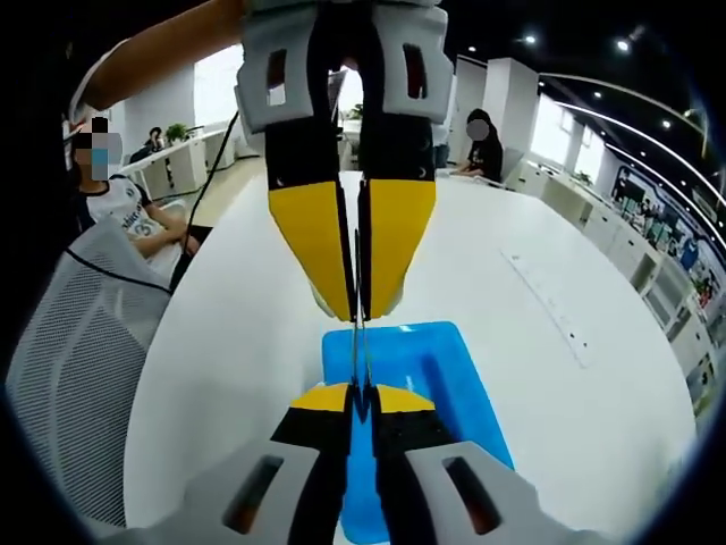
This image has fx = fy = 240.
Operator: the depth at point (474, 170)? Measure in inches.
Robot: 70.6 in
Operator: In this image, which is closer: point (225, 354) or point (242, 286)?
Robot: point (225, 354)
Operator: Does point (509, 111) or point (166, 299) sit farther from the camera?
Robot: point (509, 111)
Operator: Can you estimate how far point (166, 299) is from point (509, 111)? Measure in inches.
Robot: 187.4 in
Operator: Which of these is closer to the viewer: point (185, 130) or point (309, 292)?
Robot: point (309, 292)
